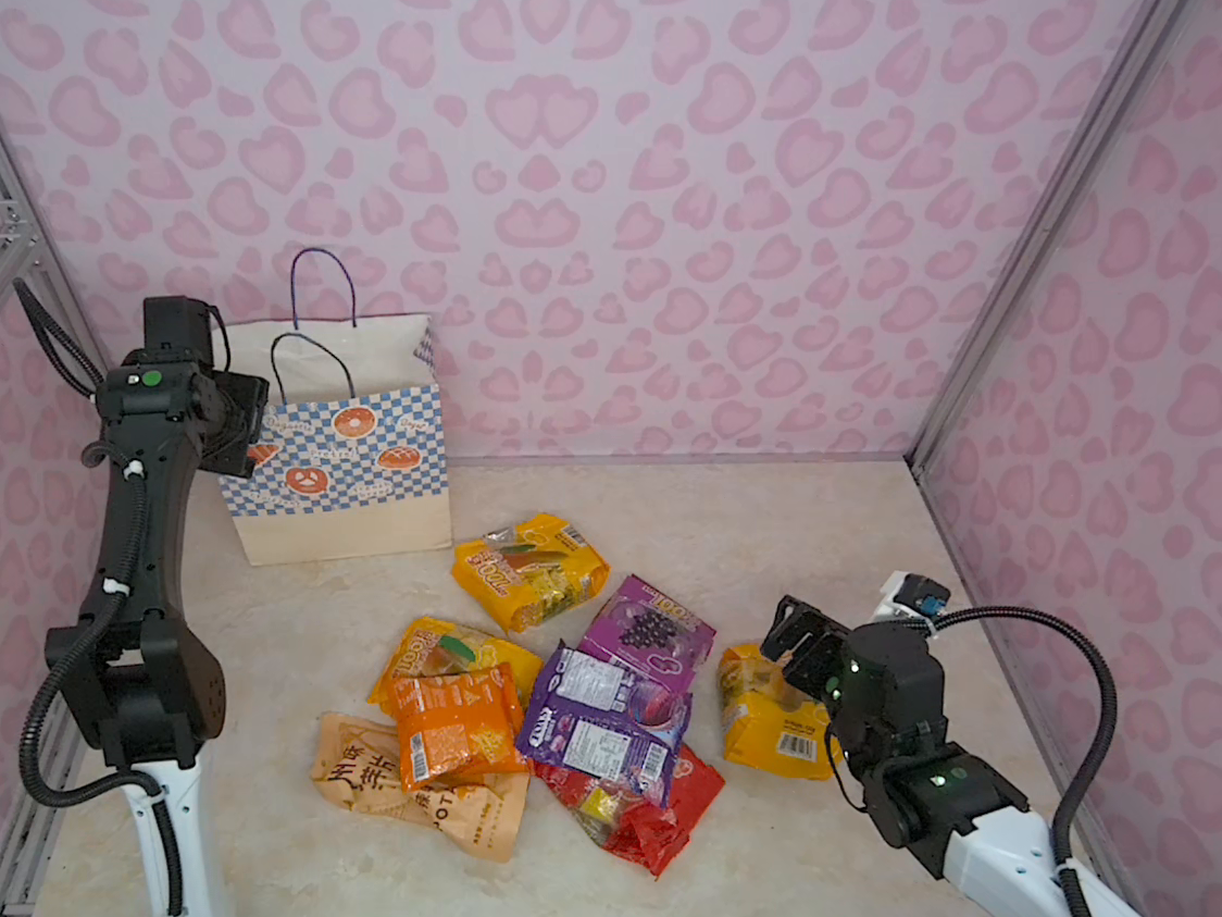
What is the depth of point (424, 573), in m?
1.101
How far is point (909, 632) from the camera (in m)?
0.633
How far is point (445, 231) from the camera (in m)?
0.986
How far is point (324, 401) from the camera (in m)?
0.908
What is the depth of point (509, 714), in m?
0.897
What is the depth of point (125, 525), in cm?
59.8
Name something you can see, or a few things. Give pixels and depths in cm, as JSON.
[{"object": "orange corn snack bag", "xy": [452, 728], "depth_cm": 84.9}, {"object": "purple white snack bag", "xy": [589, 718], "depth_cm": 87.9}, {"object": "yellow fruit candy bag", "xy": [427, 647], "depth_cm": 95.8}, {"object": "tan paper snack bag", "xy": [356, 764], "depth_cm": 86.4}, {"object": "red fruit candy bag", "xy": [646, 831], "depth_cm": 84.0}, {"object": "yellow candy bag", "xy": [531, 571], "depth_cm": 103.3}]
